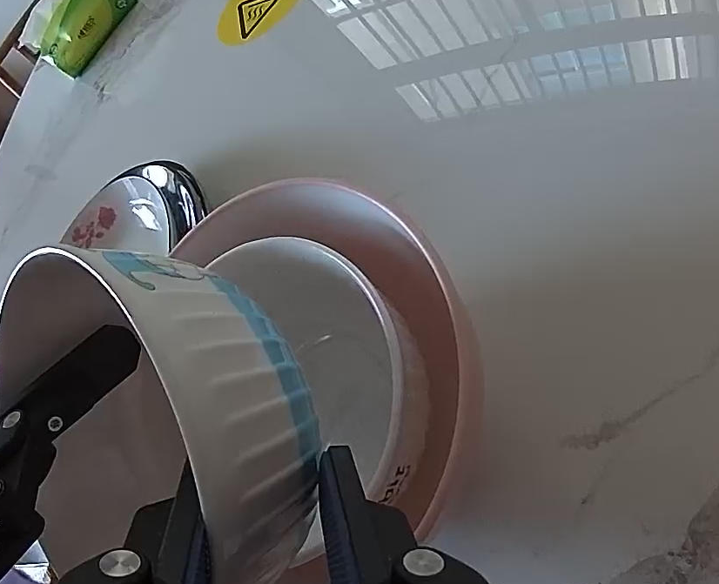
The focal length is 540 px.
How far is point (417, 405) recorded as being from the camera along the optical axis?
0.144 meters

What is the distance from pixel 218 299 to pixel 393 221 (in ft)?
0.218

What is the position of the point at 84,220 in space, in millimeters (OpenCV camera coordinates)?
(-202, -56, 359)

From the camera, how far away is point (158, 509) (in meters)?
0.089

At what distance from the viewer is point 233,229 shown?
20.1cm

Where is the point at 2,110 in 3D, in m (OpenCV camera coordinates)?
(-1.588, -0.877, 1.955)

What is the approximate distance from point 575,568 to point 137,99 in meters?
0.497

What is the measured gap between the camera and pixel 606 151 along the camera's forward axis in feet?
0.688

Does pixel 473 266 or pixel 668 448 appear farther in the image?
pixel 473 266

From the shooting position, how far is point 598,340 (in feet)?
0.624

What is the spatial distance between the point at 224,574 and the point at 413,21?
30.3cm

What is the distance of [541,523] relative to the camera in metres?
0.179

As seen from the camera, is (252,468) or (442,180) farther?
(442,180)

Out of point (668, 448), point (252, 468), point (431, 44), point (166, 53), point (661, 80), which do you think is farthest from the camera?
point (166, 53)

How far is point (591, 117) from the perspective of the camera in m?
0.217

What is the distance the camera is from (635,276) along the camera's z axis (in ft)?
0.622

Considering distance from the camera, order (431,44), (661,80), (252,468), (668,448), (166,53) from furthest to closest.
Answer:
(166,53), (431,44), (661,80), (668,448), (252,468)

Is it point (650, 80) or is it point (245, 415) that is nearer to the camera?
point (245, 415)

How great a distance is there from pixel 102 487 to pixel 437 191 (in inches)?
7.52

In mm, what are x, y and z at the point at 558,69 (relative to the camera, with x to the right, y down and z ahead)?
(100, -107, 233)

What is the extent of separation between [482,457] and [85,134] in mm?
505

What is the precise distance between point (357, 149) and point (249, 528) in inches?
8.91

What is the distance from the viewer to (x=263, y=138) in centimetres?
32.9
